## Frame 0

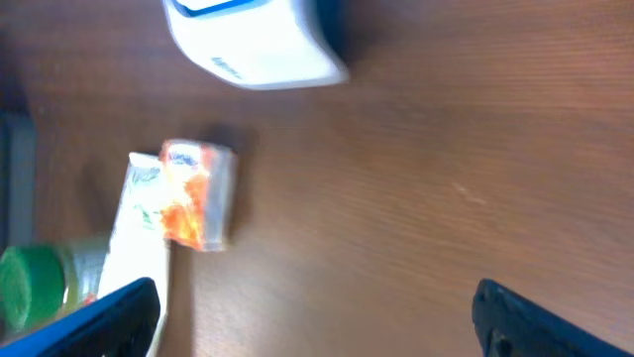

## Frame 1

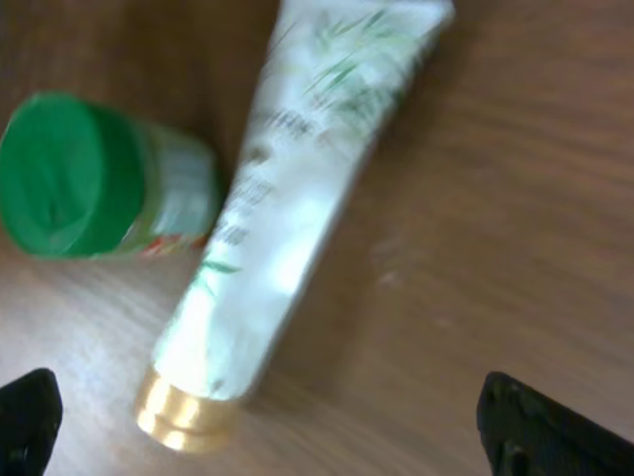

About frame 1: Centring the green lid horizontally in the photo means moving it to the right.
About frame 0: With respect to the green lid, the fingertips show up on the right side of the frame.
